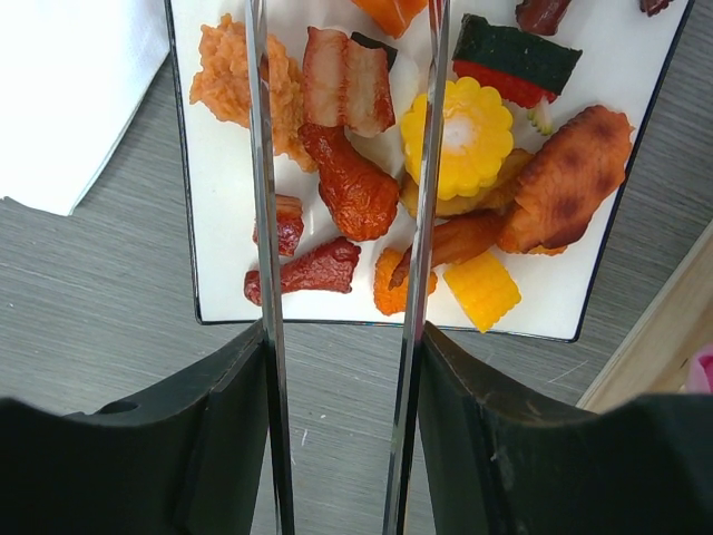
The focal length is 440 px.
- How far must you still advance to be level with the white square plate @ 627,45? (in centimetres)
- ~11.1 cm
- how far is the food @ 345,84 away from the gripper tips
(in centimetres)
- ~8.8 cm
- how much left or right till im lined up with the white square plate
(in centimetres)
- Right by 12.0 cm
